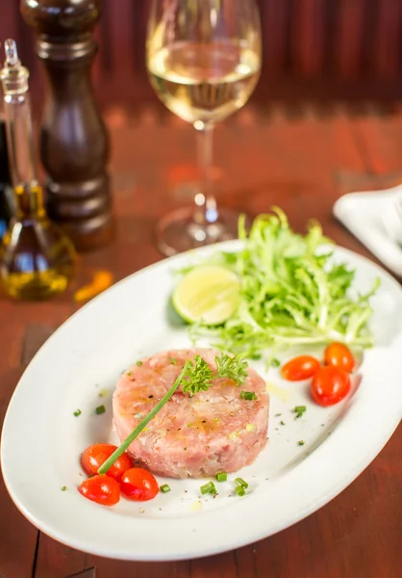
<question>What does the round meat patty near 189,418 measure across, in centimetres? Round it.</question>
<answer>approx. 8 cm</answer>
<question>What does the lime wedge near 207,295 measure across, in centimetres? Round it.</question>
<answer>approx. 4 cm</answer>
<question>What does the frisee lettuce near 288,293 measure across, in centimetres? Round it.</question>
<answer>approx. 11 cm</answer>
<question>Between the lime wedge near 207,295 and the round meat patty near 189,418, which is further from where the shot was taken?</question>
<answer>the lime wedge</answer>
